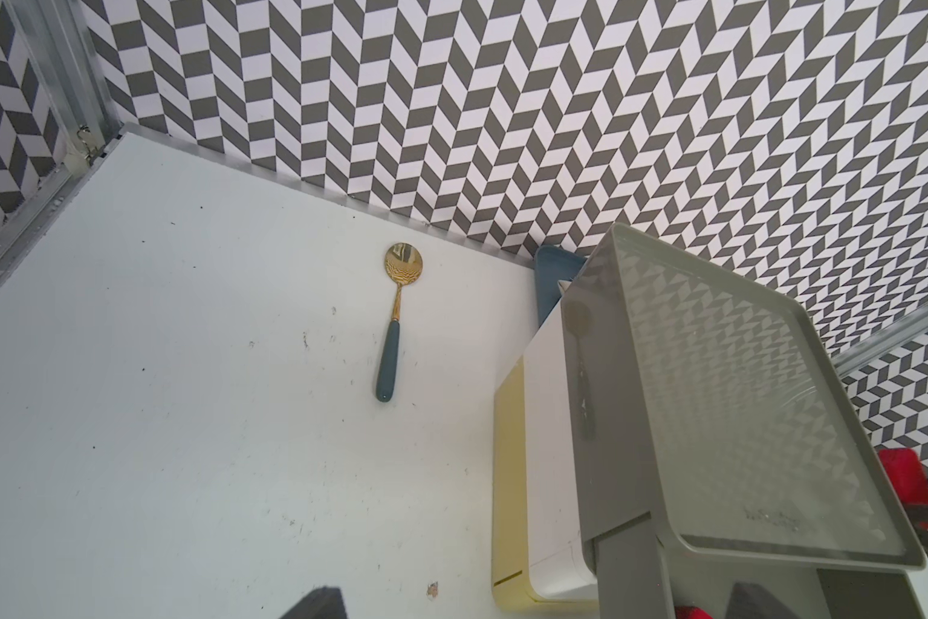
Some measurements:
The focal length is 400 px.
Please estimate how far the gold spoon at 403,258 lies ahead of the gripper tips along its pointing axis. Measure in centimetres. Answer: 40.8
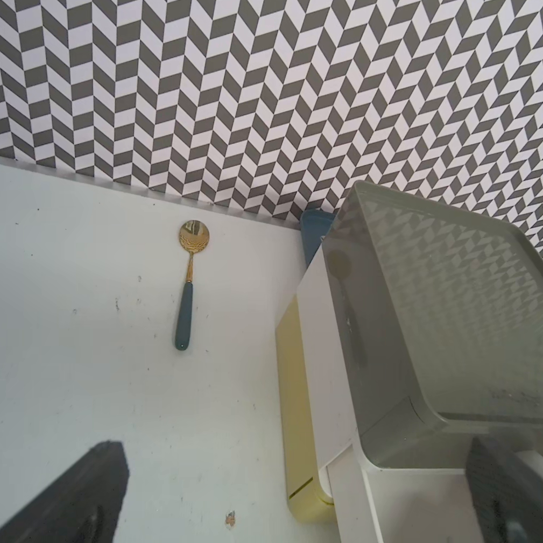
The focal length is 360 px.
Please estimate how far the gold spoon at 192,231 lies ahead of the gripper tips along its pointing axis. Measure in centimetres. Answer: 39.1
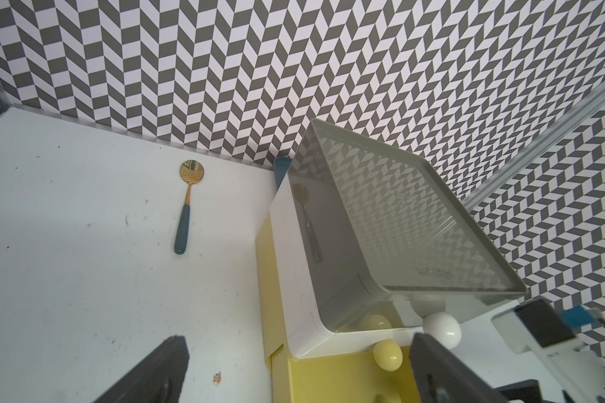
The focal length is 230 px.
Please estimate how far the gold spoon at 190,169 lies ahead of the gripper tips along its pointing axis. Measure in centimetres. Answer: 34.9
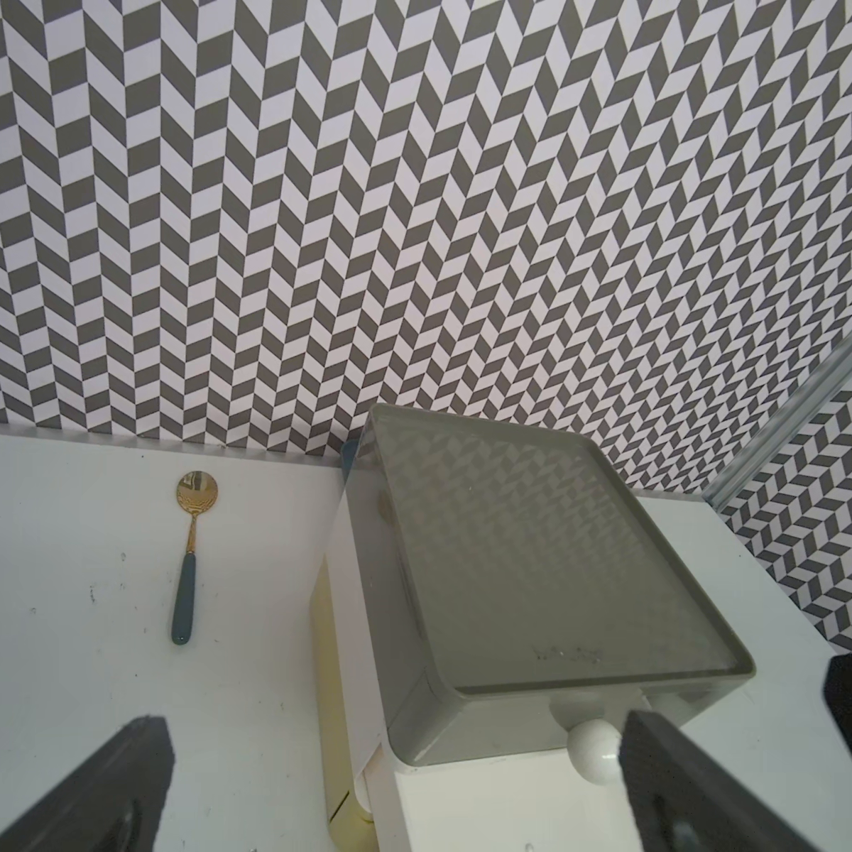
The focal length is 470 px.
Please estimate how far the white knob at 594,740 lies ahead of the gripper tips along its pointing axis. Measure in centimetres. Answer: 9.5
